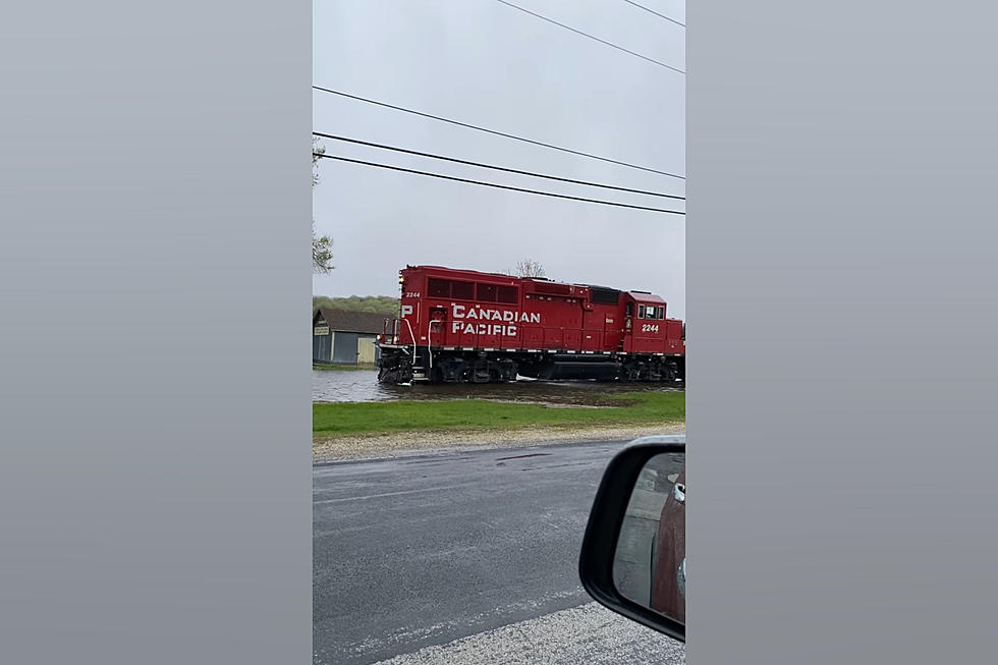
From this vantage point, how far off is the mirror glass at x=656, y=540 (inches)? Answer in JSON. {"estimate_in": 35.2}
How far back from the lens is the mirror housing at x=611, y=531 (inches)? Answer in JSON. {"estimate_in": 35.6}
